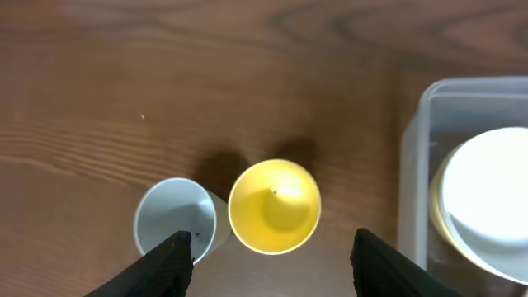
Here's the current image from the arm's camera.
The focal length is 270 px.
Prompt: Am I, at my fingertips, closer than 10 centimeters to the yellow cup?
Response: no

